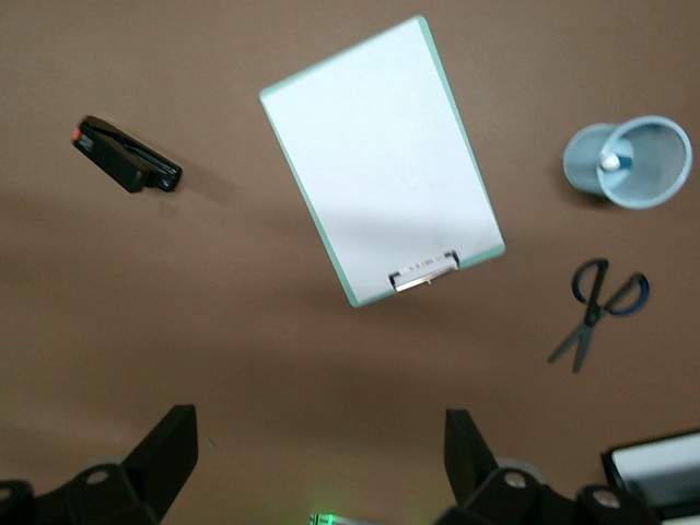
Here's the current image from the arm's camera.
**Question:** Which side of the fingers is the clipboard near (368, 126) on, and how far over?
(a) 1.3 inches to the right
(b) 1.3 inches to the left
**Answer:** a

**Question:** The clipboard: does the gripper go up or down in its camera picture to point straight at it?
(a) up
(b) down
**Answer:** a

